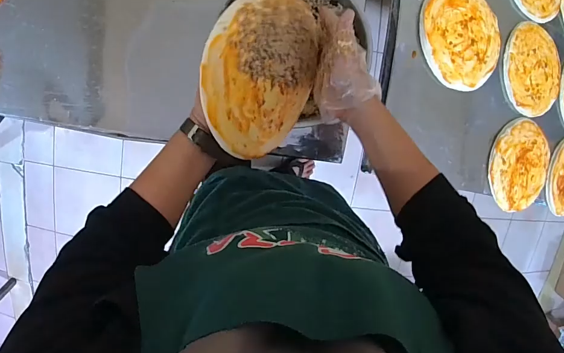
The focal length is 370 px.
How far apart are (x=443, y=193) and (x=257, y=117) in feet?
0.782

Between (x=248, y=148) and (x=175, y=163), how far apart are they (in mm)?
89

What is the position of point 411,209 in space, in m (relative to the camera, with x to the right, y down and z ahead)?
(0.153, 0.040, 0.417)

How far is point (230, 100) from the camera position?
1.262 feet

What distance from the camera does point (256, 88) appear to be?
1.323 ft

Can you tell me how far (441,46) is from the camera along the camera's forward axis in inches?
22.95

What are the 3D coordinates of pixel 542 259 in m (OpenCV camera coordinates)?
(1.528, 0.498, 1.707)

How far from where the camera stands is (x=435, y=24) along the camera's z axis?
0.571 meters

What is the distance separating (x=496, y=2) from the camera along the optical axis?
0.609 meters

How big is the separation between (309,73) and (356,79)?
3.59 inches

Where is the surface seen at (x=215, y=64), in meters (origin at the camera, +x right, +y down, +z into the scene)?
(-0.066, -0.112, 0.357)

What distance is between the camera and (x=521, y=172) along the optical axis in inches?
26.79

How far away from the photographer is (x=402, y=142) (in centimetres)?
41.5

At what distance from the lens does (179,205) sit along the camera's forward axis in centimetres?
40.6

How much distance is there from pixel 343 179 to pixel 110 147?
2.804 ft

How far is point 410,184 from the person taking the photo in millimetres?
414
